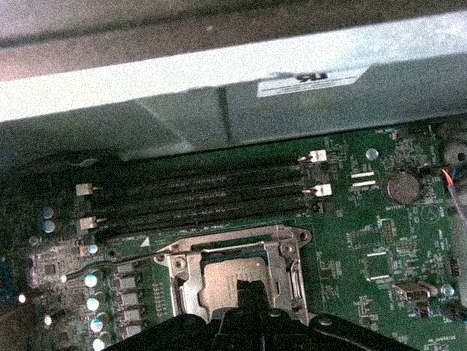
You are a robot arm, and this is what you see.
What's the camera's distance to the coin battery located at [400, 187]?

It's roughly 18.2 centimetres from the lens.

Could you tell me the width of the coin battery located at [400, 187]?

2.3 centimetres, roughly.

